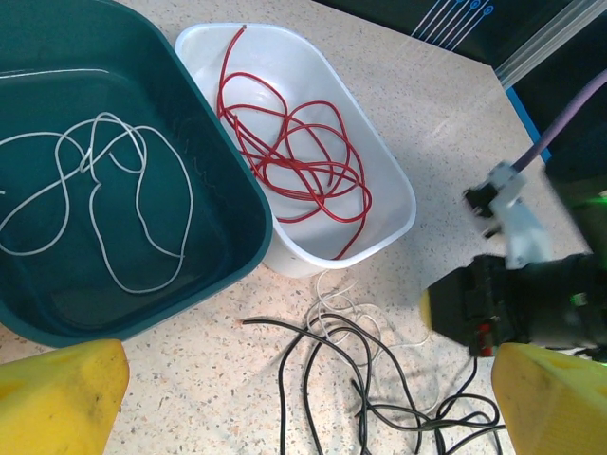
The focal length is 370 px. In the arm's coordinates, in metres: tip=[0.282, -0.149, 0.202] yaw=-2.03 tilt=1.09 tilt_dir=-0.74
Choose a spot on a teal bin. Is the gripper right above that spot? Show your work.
Teal bin: pixel (79, 59)
Where the gripper would land: (169, 414)
Gap right in the image: about -0.127 m
Gap up in the image: about 0.253 m
Image right, in the arm's axes = (cos(yaw), sin(yaw)) = (cos(-2.03), sin(-2.03)) = (-0.443, -0.896)
Image up, in the arm's axes = (-sin(yaw), cos(yaw)) = (0.896, -0.443)
Move = gap right * image right + gap up * image up = -0.127 * (-0.443, -0.896) + 0.253 * (0.896, -0.443) = (0.283, 0.002) m
Target = tip + move = (0.282, -0.149) + (0.283, 0.002) = (0.565, -0.147) m
Length of the move = sqrt(0.283^2 + 0.002^2) = 0.283 m
Lined up (within 0.02 m)? 0.283 >= 0.02, so no
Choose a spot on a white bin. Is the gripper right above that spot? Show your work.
White bin: pixel (272, 52)
Where the gripper would land: (169, 414)
Gap right in the image: about 0.029 m
Gap up in the image: about 0.338 m
Image right, in the arm's axes = (cos(yaw), sin(yaw)) = (cos(-2.03), sin(-2.03)) = (-0.443, -0.896)
Image up, in the arm's axes = (-sin(yaw), cos(yaw)) = (0.896, -0.443)
Move = gap right * image right + gap up * image up = 0.029 * (-0.443, -0.896) + 0.338 * (0.896, -0.443) = (0.290, -0.176) m
Target = tip + move = (0.282, -0.149) + (0.290, -0.176) = (0.572, -0.325) m
Length of the move = sqrt(0.290^2 + (-0.176)^2) = 0.339 m
Lined up (within 0.02 m)? 0.339 >= 0.02, so no
